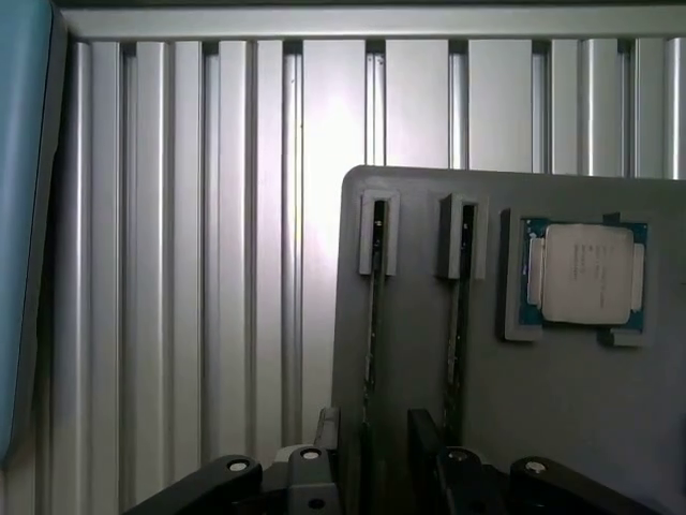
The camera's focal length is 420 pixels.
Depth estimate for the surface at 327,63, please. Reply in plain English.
The depth of the surface at 327,63 is 20.2 cm.
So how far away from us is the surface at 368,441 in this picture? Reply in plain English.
The surface at 368,441 has a depth from the camera of 17.7 cm.
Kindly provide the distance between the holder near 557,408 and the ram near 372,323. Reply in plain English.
Measured point to point, the holder near 557,408 and the ram near 372,323 are 9.4 cm apart.
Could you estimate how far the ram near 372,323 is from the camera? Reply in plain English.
The camera is separated from the ram near 372,323 by 19.0 cm.
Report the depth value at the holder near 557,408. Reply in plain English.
The distance from the camera to the holder near 557,408 is 19.1 cm.
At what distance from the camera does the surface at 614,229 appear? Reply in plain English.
Looking through the camera, the surface at 614,229 is about 17.8 cm away.
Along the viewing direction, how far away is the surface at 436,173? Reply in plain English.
The surface at 436,173 appears at a camera distance of 19.4 cm.
